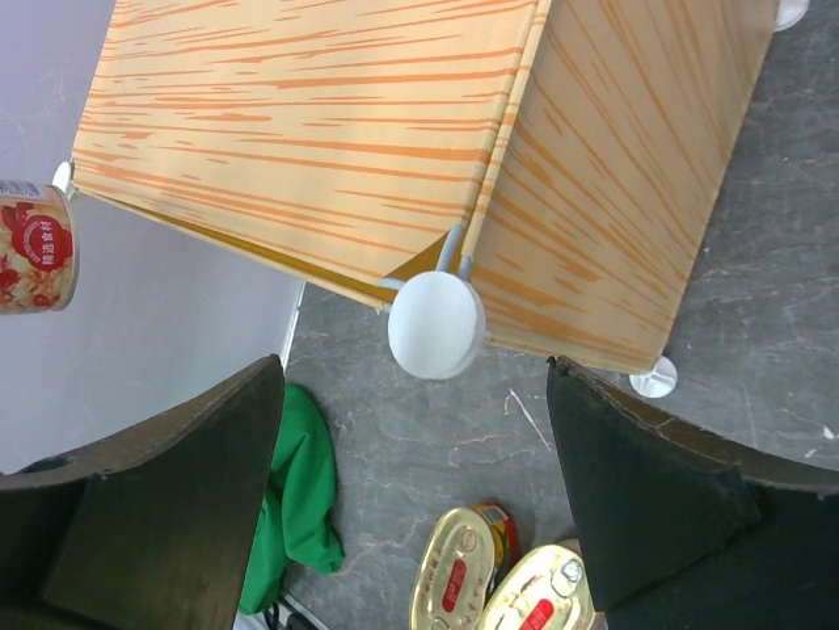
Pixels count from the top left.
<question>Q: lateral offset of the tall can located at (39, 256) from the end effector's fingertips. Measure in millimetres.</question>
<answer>Probably 170 millimeters left.</answer>
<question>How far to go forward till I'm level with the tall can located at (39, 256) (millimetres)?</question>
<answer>Close to 85 millimeters.</answer>
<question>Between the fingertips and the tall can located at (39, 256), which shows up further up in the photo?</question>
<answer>In the photo, the tall can located at (39, 256) appears further up.</answer>
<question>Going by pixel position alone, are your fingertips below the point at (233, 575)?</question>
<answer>No.</answer>
